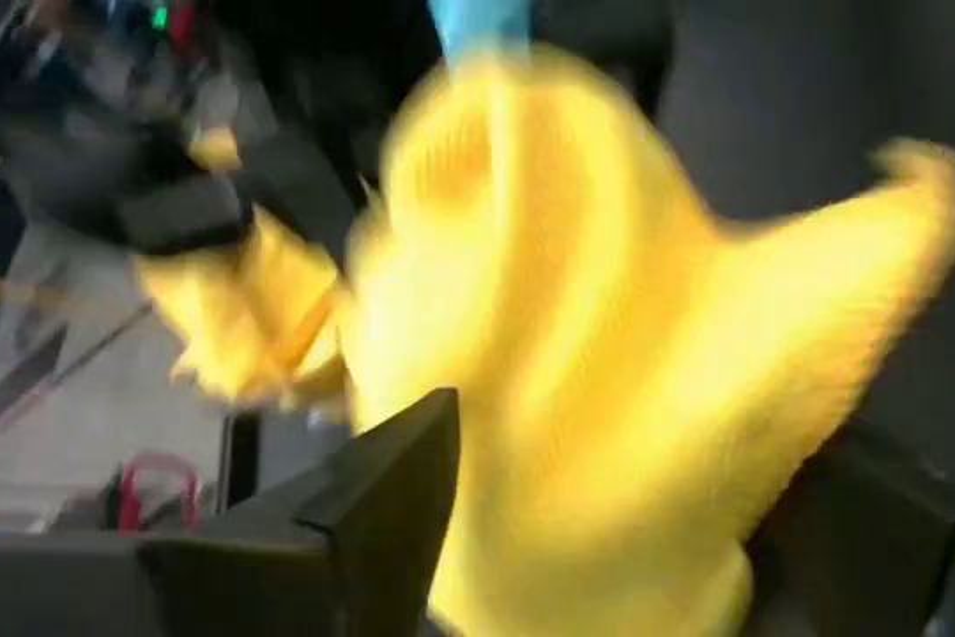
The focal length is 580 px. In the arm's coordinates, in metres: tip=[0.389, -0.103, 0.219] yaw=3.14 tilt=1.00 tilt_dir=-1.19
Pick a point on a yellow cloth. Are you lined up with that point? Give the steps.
Yellow cloth: at (657, 338)
Going straight down, the gripper lands at: (605, 424)
Offset right in the image: about 0.014 m
Offset up in the image: about 0.011 m
Image right, in the arm's axes = (cos(yaw), sin(yaw)) = (cos(3.14), sin(3.14)) = (-1.000, 0.002)
Image up, in the arm's axes = (-sin(yaw), cos(yaw)) = (-0.002, -1.000)
Move = offset right * image right + offset up * image up = 0.014 * (-1.000, 0.002) + 0.011 * (-0.002, -1.000) = (-0.014, -0.011) m
Target = tip + move = (0.389, -0.103) + (-0.014, -0.011) = (0.375, -0.114) m
Distance to move = sqrt((-0.014)^2 + (-0.011)^2) = 0.018 m
Lined up (within 0.02 m)? 0.018 < 0.02, so yes
